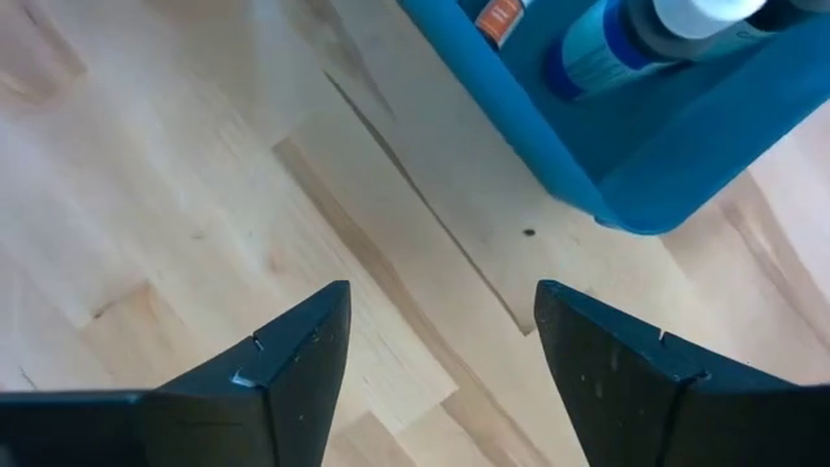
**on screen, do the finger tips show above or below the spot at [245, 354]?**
Above

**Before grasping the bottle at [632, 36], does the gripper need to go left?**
No

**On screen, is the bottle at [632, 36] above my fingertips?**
Yes

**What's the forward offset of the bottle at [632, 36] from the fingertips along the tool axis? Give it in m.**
About 0.057 metres

